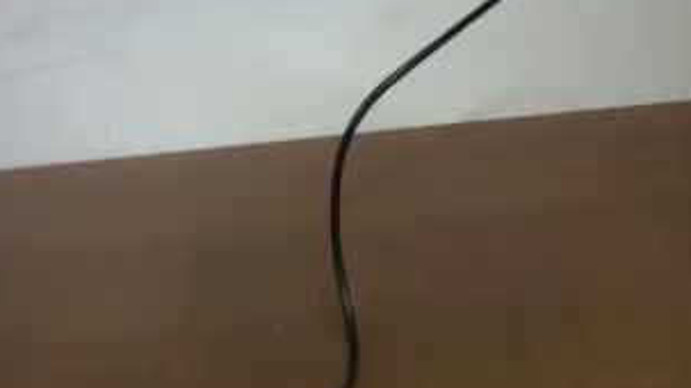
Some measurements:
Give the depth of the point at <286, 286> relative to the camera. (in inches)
18.1 inches

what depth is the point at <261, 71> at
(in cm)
64.0 centimetres

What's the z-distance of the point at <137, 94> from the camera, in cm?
66.9 centimetres

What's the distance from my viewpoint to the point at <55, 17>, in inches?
25.6 inches

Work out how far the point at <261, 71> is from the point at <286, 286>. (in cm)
24.1 centimetres

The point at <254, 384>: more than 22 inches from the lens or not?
No

